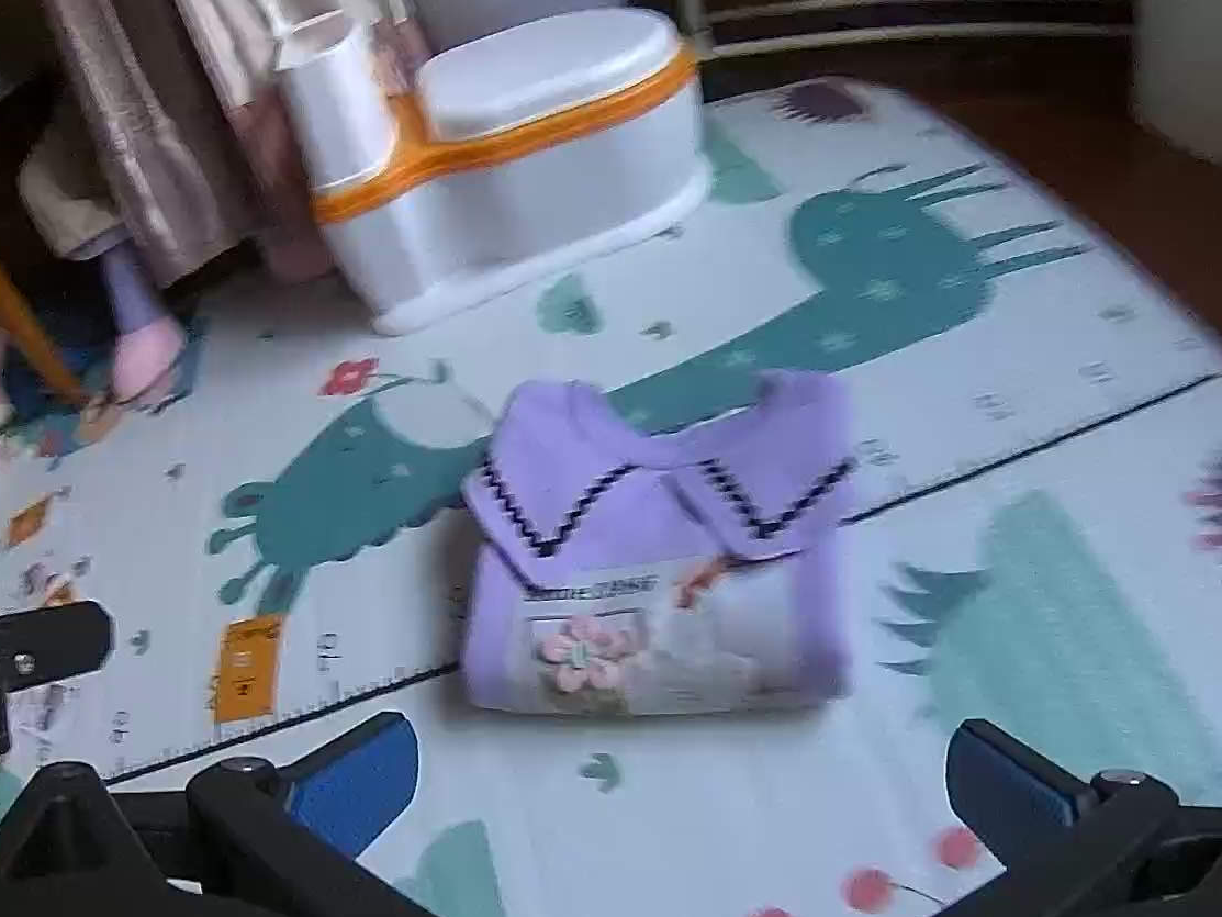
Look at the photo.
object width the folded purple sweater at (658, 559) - 0.199 meters.
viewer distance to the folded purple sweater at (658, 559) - 0.428 meters.
